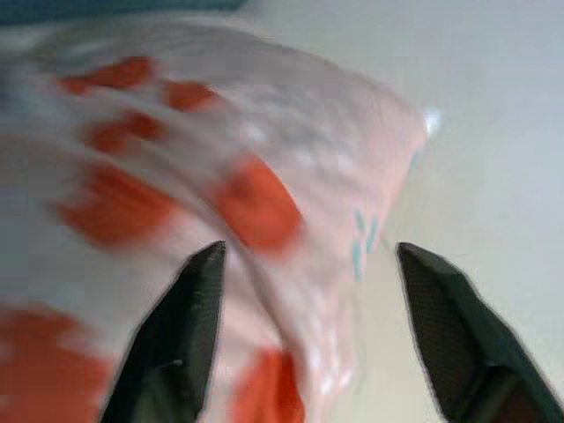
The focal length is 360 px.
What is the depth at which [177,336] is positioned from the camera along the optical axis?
0.237 feet

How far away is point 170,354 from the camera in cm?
6.9

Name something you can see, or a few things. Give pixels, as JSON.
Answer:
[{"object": "pink pillow", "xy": [177, 176]}]

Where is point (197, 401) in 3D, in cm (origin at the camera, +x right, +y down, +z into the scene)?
(-1.9, 4.4, 8.0)

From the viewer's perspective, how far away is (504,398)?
68 millimetres

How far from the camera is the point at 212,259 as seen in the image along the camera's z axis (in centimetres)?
9.8

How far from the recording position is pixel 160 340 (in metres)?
0.07

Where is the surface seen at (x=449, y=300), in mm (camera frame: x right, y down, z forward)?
(36, 20, 77)

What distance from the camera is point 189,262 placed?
99 millimetres

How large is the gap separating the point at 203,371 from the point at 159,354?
0.74 inches

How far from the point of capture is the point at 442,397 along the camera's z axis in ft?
0.28

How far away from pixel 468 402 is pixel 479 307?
0.066 feet

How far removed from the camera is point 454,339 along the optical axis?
3.10 inches

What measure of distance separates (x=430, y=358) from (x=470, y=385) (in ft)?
0.07

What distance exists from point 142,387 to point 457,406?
0.220 feet
